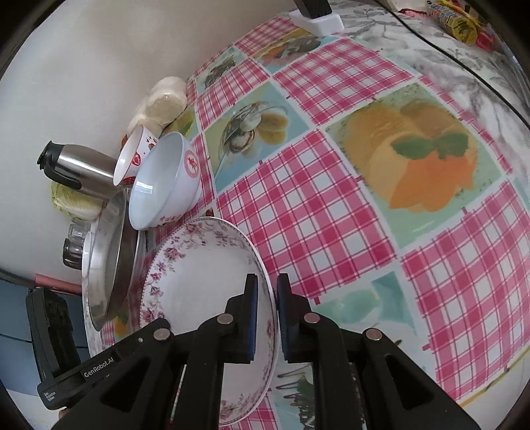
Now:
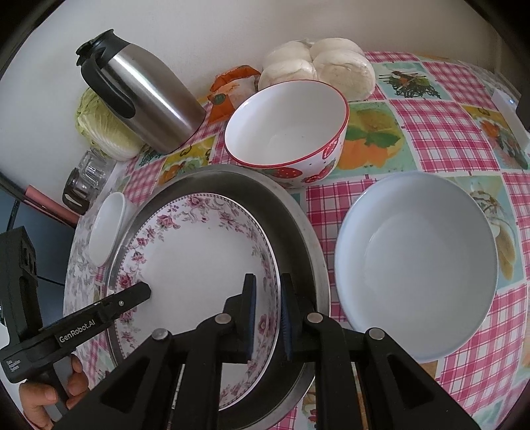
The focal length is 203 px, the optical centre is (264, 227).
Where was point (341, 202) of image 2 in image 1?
hidden
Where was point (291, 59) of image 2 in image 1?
[135, 116]
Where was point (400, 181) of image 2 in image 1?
[151, 154]
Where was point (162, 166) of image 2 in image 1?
hidden
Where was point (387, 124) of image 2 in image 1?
[189, 117]
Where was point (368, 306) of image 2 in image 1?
[148, 216]
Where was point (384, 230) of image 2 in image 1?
[157, 179]
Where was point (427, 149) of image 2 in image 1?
[206, 114]
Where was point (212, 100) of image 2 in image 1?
hidden
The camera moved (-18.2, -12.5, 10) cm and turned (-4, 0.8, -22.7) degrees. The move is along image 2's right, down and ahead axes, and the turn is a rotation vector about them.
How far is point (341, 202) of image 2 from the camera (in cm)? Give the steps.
In image 1: hidden, so can't triangulate
Estimated depth ≈ 17.1 cm
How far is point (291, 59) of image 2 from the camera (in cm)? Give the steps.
In image 1: (135, 116)
Lens distortion: too large to triangulate
Estimated depth ≈ 17.4 cm
